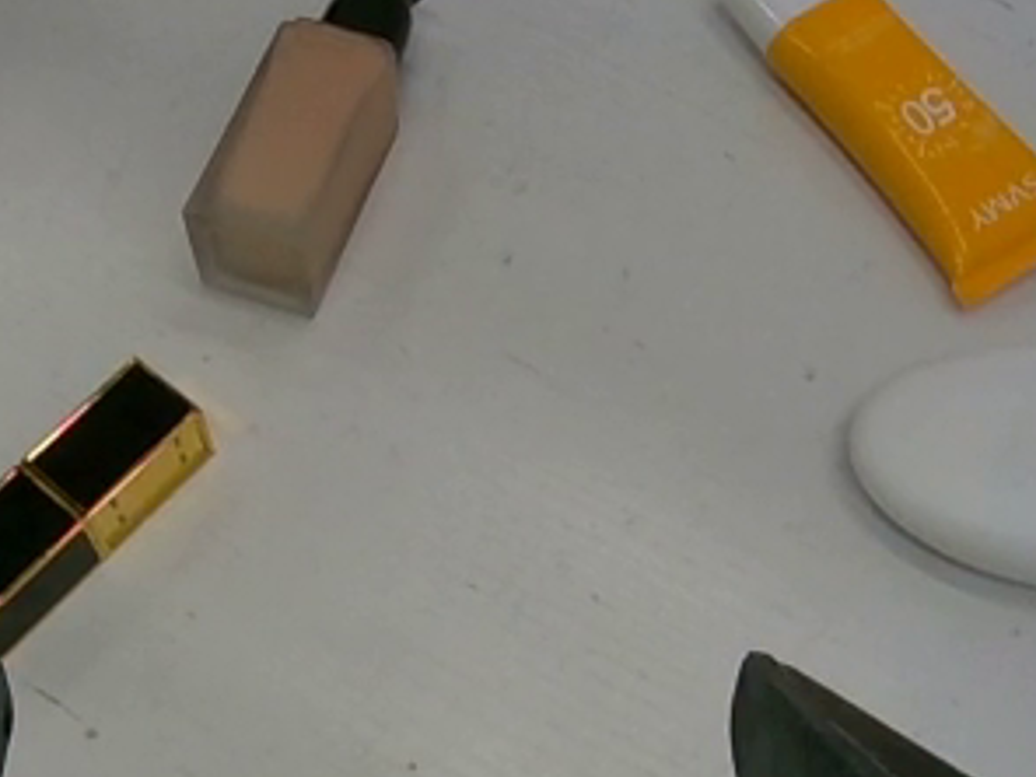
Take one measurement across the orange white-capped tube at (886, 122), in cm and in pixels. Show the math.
Real size ≈ 3.3 cm
Opposite edges: (853, 156), (945, 64)
Size in pixels = √((945 - 853)² + (156 - 64)²) = 130 px
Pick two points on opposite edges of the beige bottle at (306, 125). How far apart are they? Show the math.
Real size ≈ 3.8 cm
Opposite edges: (246, 98), (383, 160)
Size in pixels = √((383 - 246)² + (160 - 98)²) = 150 px
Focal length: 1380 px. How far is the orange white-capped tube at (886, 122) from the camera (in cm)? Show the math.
Depth = focal length × real size / size in pixels = 1380 × 3.3 / 130 = 35.0 cm
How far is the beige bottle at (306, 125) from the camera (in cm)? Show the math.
Depth = focal length × real size / size in pixels = 1380 × 3.8 / 150 = 35.0 cm
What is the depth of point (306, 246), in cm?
33.1
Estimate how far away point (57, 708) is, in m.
0.311
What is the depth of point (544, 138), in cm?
37.1
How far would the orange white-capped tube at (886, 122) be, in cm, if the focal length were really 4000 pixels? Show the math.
Depth = focal length × real size / size in pixels = 4000 × 3.3 / 130 = 101.5 cm
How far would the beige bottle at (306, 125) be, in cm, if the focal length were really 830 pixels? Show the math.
Depth = focal length × real size / size in pixels = 830 × 3.8 / 150 = 21.0 cm
